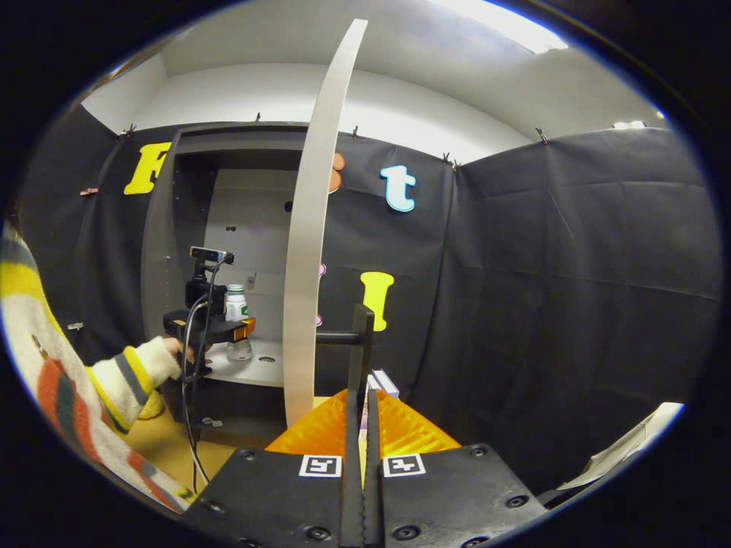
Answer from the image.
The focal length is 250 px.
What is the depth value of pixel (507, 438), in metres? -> It's roughly 0.638 m from the lens.
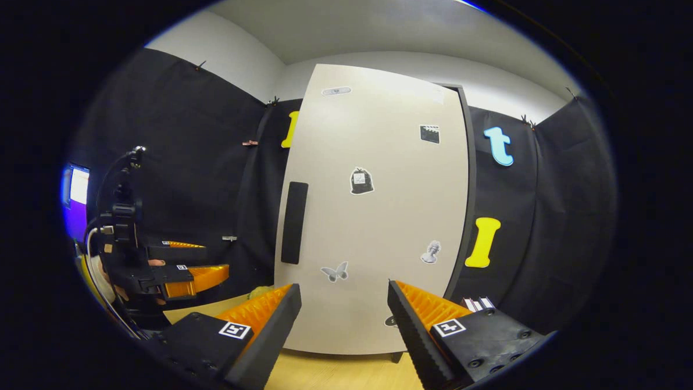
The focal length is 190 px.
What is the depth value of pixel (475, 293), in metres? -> It's roughly 0.647 m from the lens.
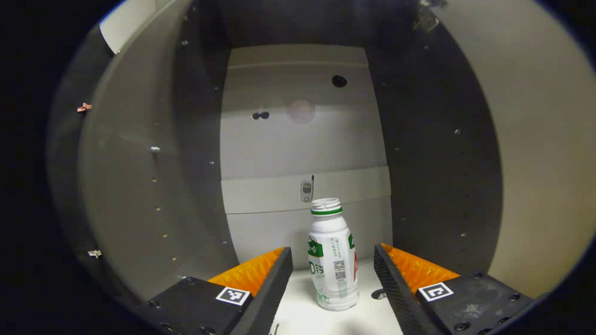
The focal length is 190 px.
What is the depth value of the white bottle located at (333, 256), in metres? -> It's roughly 0.213 m from the lens.
